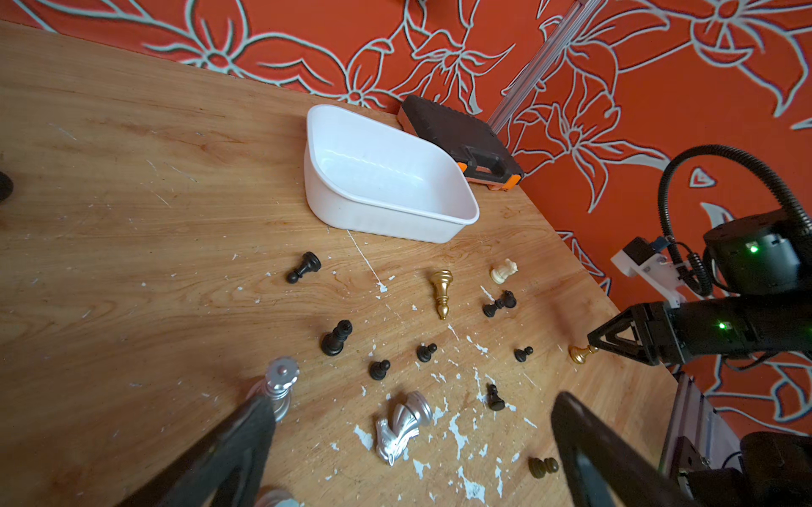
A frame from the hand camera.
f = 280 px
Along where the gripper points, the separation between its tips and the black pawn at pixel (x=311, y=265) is 0.182 metres.
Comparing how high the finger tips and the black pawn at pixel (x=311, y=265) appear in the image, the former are lower.
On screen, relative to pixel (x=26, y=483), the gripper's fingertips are higher.
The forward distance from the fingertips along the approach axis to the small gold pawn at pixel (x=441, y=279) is 0.239 metres.
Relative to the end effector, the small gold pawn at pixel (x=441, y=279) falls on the right.
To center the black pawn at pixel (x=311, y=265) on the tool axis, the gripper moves 0.099 metres to the left and 0.056 metres down.
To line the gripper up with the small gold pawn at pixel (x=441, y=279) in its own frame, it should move 0.039 metres to the right and 0.109 metres down.
